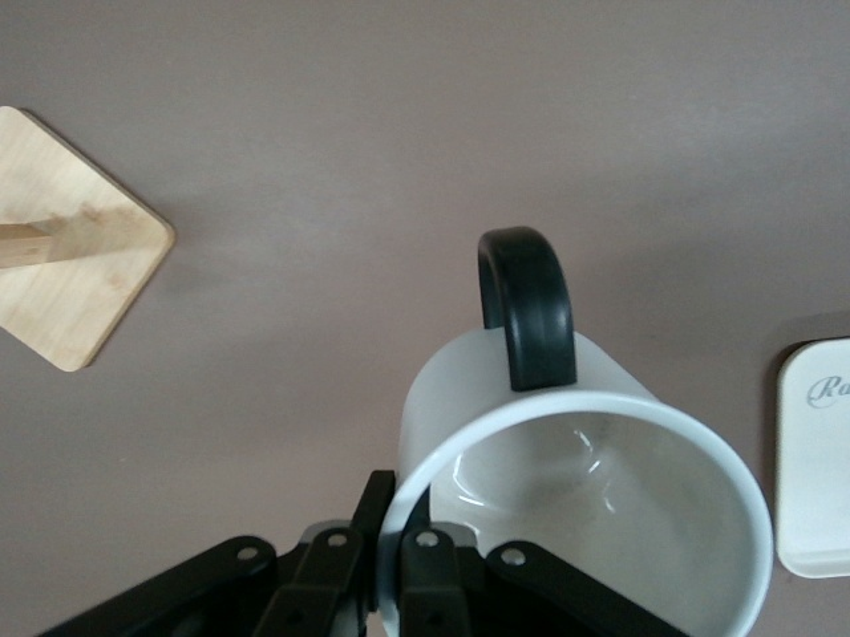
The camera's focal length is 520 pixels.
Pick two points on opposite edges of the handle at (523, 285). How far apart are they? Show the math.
True span ≈ 4.2 cm
Endpoints: (517, 226), (536, 389)
Span in the image = √((536 − 517)² + (389 − 226)²) = 164 px
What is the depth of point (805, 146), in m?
0.39
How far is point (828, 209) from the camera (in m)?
0.40
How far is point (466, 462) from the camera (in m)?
0.20
